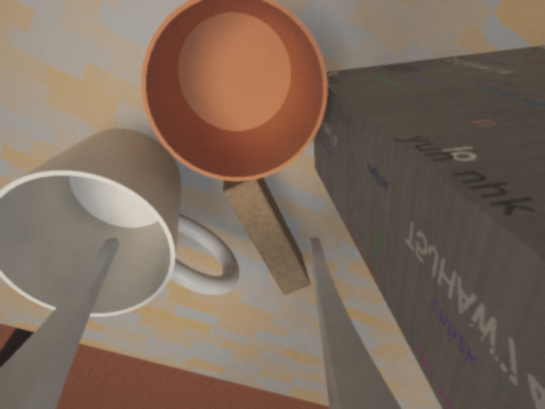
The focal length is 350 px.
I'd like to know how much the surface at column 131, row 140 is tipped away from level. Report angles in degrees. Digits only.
84
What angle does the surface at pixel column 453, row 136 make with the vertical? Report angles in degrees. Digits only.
0
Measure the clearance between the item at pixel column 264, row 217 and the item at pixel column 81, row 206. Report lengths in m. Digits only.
0.014
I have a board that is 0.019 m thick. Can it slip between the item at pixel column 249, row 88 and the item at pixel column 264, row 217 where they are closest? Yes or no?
No.
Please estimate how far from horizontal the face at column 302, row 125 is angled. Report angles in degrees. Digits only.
87
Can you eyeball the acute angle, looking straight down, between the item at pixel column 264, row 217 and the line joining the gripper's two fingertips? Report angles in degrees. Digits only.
66
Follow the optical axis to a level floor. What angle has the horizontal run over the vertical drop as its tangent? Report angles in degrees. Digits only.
30
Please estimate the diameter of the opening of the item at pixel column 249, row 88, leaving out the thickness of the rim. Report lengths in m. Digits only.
0.071
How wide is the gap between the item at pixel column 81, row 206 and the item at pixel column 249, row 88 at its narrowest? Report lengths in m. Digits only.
0.016
